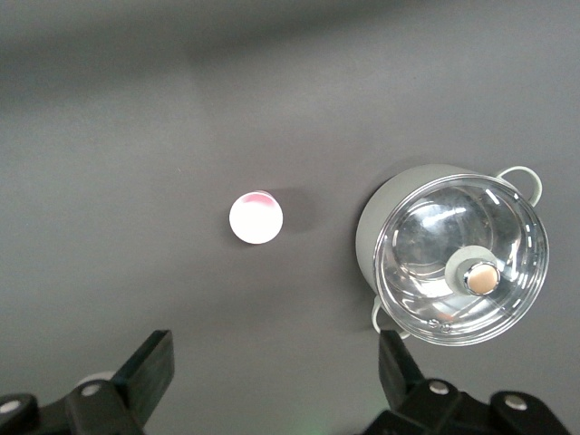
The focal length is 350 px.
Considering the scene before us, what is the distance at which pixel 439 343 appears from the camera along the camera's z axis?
0.478m

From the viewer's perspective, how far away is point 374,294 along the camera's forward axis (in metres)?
0.627

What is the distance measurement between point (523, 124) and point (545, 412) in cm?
60.5

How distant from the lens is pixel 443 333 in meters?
0.483

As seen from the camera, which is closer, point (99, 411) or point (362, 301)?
point (99, 411)

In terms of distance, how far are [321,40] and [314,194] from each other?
9.41 inches

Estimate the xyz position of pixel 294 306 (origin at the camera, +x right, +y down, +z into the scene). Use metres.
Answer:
(0.003, 0.157, 0.627)

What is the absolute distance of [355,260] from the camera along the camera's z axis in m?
0.613

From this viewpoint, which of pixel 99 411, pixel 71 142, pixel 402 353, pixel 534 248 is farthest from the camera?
pixel 71 142

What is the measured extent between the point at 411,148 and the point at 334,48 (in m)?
0.200

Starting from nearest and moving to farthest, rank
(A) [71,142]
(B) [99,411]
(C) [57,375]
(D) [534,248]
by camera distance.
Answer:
(B) [99,411] → (D) [534,248] → (A) [71,142] → (C) [57,375]

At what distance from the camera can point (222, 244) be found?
0.600 metres

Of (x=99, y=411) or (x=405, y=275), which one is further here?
(x=405, y=275)

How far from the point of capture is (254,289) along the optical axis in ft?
2.029

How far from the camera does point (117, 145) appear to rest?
0.560 meters

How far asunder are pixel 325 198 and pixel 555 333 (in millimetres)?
509

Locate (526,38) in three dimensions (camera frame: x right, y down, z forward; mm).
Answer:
(366, -281, 542)

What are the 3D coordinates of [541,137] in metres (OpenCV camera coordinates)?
(0.413, -0.135, 0.575)

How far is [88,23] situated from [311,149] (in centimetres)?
38.7

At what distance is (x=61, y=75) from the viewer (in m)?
0.536

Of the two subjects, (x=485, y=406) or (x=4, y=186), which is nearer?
(x=485, y=406)

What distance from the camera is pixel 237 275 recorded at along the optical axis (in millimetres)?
612

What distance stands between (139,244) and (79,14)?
1.184ft
